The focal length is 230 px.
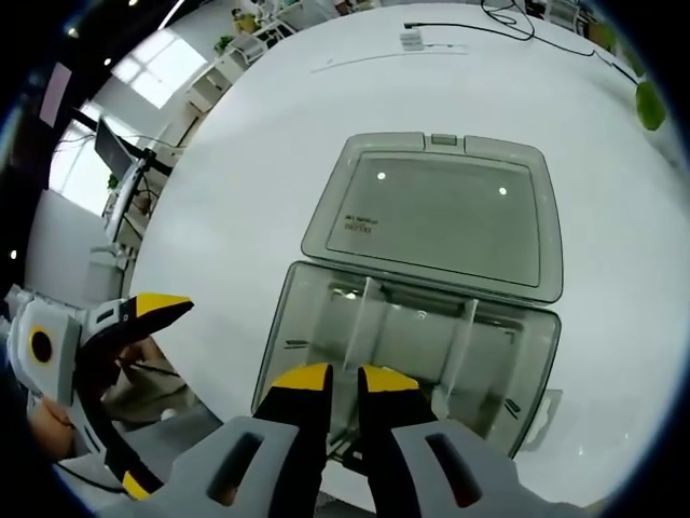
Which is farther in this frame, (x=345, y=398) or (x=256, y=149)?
(x=256, y=149)

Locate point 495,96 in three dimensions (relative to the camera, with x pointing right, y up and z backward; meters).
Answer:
(0.172, 0.192, -0.166)

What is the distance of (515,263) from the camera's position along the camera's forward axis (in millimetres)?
106

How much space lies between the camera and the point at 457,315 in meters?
0.135

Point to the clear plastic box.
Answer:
(314,325)

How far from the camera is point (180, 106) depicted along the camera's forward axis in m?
2.834

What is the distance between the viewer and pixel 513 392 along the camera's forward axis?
0.102m

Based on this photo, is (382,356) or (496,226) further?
(382,356)

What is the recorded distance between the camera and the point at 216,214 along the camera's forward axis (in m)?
0.288

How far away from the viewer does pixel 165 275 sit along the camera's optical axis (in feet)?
1.056

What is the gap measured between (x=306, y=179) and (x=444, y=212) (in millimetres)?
151

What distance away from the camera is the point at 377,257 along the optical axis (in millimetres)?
139

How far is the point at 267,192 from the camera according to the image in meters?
0.249

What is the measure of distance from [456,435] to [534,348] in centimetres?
10.9

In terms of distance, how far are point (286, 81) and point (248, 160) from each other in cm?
24.4

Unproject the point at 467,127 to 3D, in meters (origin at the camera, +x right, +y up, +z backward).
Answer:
(0.118, 0.132, -0.170)

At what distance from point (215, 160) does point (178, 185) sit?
0.554 feet

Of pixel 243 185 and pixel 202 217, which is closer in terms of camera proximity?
pixel 243 185
